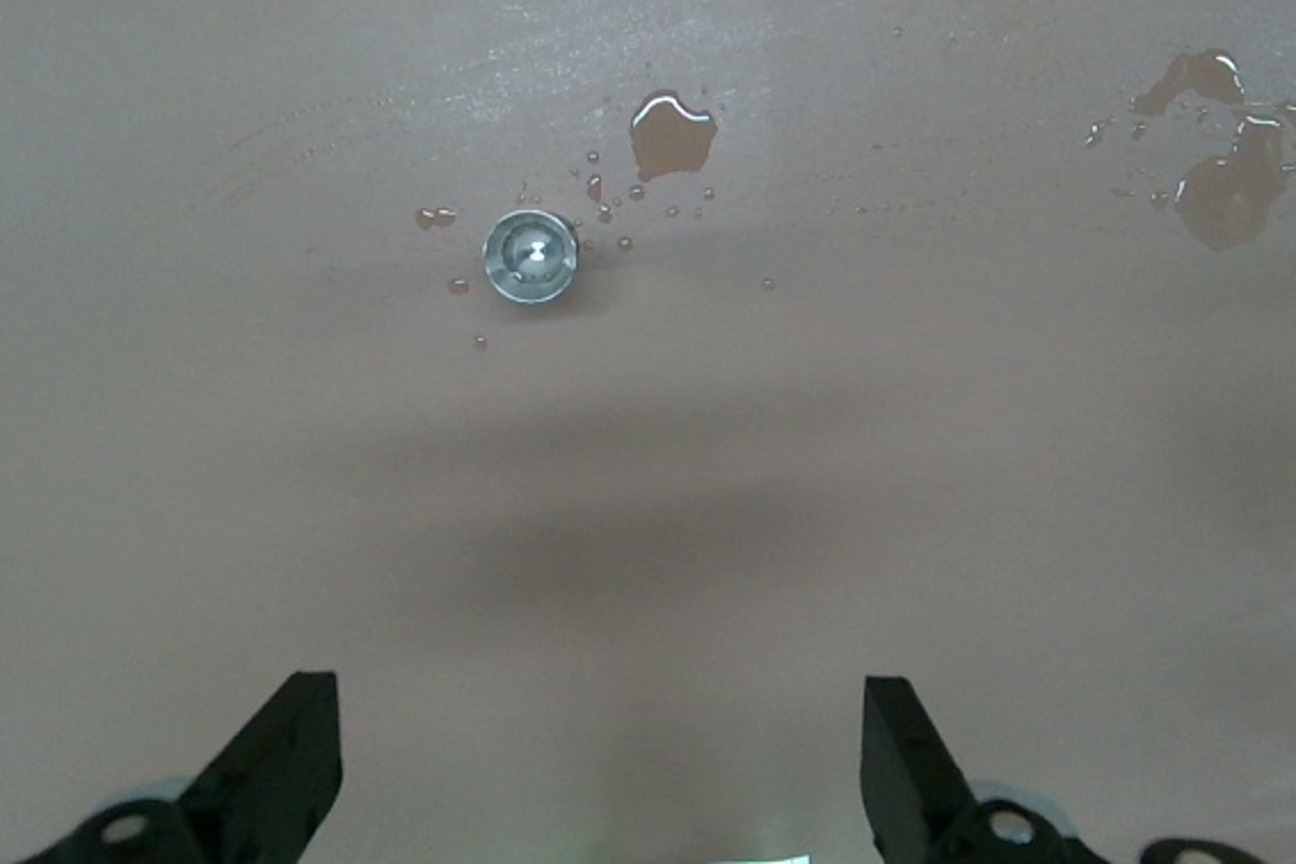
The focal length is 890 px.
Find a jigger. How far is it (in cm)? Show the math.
Position in the image: (533, 254)
Edges: (483, 257), (577, 257)
Apparent span = 577 - 483 = 94 px
Real span: about 5.9 cm
Distance = focal length * real span / apparent span = 890 * 5.9 / 94 = 55.9 cm
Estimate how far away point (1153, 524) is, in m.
0.628
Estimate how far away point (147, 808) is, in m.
0.106
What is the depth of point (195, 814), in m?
0.113
